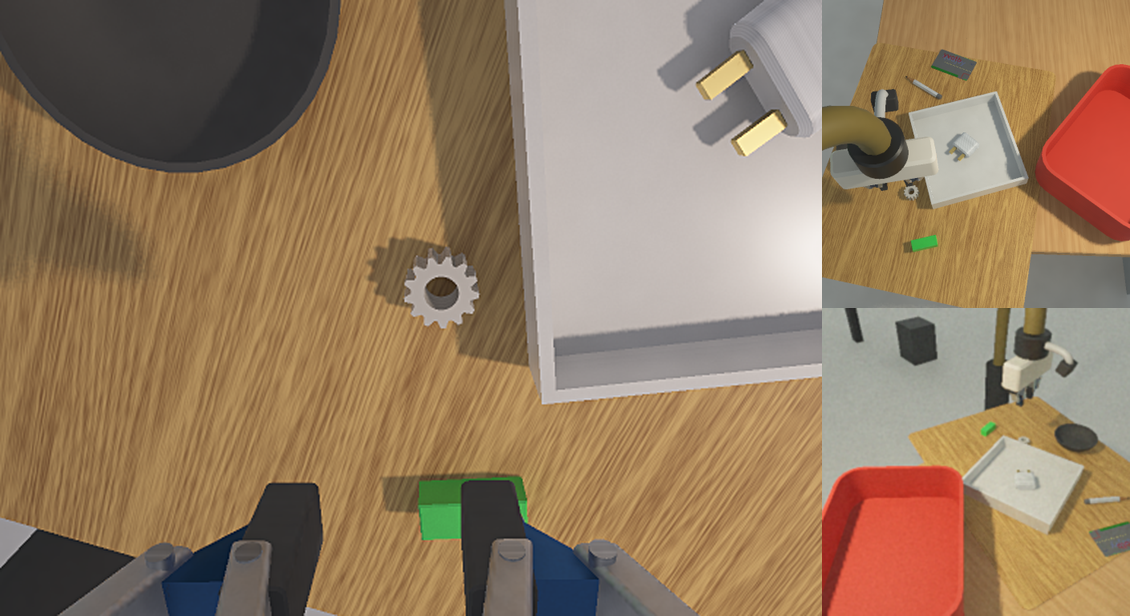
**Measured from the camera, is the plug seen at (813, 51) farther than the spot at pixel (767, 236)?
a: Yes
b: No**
b: No

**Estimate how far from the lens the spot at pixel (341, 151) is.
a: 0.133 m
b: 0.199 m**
b: 0.199 m

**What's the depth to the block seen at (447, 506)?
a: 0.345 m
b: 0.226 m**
b: 0.226 m

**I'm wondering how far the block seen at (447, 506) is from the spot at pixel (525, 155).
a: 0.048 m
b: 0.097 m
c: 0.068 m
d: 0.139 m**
d: 0.139 m

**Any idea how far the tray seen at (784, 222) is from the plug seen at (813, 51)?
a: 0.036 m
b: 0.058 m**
b: 0.058 m

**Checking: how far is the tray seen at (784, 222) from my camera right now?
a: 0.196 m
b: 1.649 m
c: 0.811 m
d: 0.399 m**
a: 0.196 m

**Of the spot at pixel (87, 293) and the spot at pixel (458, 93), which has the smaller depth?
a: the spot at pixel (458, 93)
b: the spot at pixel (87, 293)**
a: the spot at pixel (458, 93)

